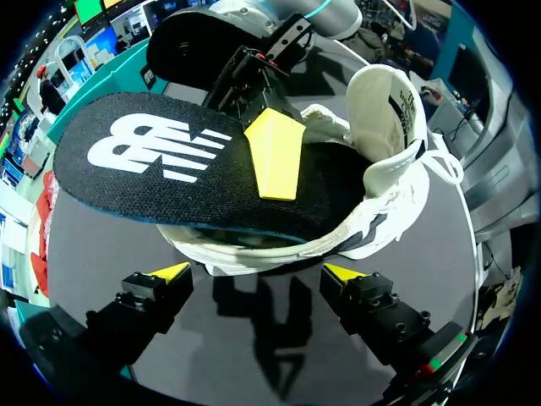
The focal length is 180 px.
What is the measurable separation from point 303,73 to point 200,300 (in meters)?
0.461

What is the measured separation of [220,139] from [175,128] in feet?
0.067

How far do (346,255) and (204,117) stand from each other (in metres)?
0.176

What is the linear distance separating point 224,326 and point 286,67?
0.240 meters

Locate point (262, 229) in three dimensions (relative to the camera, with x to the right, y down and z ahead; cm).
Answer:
(0.0, 1.2, 7.3)

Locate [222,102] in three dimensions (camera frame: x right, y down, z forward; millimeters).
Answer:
(-32, -77, 123)

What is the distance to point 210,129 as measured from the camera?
0.072m

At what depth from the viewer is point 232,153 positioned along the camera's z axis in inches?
2.94

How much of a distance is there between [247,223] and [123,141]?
58 mm

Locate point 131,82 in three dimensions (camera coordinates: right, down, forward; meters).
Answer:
(-0.243, -0.219, 0.204)

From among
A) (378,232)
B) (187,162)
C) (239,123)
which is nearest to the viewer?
(187,162)

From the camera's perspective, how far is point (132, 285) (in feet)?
0.192

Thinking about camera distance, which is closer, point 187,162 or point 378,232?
point 187,162

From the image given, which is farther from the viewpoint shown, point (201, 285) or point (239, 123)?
point (201, 285)

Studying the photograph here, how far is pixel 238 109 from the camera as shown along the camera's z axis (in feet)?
0.362

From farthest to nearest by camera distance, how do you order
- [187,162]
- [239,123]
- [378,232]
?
1. [378,232]
2. [239,123]
3. [187,162]

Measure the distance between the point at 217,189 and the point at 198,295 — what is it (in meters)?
0.154

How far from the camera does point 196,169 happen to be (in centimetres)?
6.2

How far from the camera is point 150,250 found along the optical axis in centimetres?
18.5

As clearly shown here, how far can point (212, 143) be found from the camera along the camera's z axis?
0.070 meters

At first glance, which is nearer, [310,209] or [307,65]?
[310,209]

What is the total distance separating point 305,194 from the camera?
0.316 ft

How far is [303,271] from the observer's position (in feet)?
0.561
